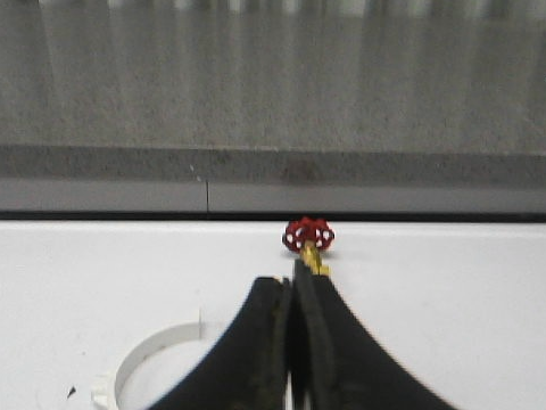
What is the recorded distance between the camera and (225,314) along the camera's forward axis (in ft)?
1.663

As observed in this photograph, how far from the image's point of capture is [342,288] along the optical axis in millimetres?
537

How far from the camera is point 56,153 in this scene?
57.1 centimetres

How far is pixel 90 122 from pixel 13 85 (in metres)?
0.159

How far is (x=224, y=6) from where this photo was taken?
1.021 m

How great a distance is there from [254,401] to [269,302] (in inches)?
1.45

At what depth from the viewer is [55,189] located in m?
0.609

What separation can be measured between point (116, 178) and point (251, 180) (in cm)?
14.4

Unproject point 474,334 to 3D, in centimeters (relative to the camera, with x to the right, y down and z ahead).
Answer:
(17.6, 11.2, 48.8)

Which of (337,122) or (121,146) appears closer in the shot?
(121,146)

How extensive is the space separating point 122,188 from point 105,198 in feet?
0.080

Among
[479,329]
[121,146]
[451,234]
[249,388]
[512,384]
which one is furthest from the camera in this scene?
[451,234]

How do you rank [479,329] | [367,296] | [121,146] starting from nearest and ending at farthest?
[479,329]
[367,296]
[121,146]

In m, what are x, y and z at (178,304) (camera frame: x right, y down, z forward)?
(-0.087, 0.091, 0.517)

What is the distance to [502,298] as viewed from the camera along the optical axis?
1.727 feet

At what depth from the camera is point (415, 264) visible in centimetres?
56.8

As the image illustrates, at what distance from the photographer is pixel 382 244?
1.958ft

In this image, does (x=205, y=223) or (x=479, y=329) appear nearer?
(x=479, y=329)

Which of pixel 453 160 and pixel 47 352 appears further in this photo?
pixel 453 160

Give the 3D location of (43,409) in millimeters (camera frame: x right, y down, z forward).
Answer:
(-167, 148, 421)

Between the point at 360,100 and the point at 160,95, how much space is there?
0.245 meters

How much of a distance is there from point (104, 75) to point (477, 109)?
47.6 centimetres

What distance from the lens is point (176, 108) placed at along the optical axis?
0.649 m
